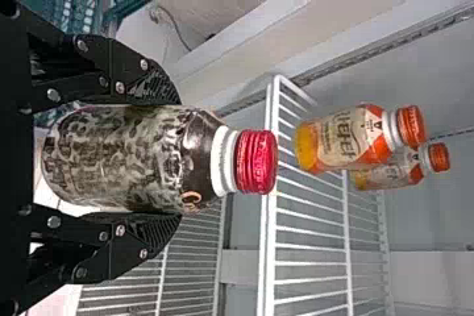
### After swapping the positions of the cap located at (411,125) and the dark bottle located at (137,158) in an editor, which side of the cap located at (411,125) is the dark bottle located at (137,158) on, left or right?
right

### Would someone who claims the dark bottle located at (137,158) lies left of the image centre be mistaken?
no

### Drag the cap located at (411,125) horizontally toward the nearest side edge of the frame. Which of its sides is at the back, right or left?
left

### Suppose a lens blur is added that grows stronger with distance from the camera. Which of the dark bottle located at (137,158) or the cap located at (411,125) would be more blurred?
the cap

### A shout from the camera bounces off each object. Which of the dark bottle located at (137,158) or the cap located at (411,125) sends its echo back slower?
the cap

